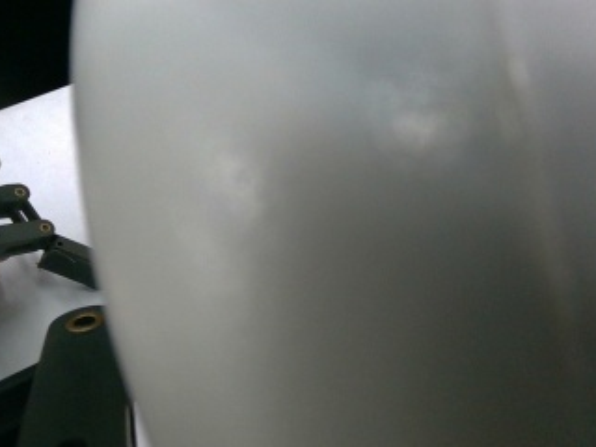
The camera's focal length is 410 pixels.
Prompt: If you measured straight from the spot at [41, 311] to the spot at [36, 315] with a ruler, what would you get?
Response: About 3 millimetres.

Prompt: In terms of distance from the camera, does the spot at [30, 136] exceed the spot at [2, 321]? Answer yes or no.
Response: Yes.

Prompt: If you measured from the camera, how much farther would the spot at [34, 127] be than the spot at [36, 315]?
Response: About 89 millimetres.

Prompt: camera to the spot at [28, 285] distance pls
Response: About 224 millimetres.

Prompt: distance from the spot at [28, 285] to the spot at [34, 127]?
Response: About 148 millimetres.

Prompt: Find the depth of the spot at [28, 323].
Response: About 211 millimetres.

Prompt: depth of the spot at [41, 311]
Response: About 216 millimetres.

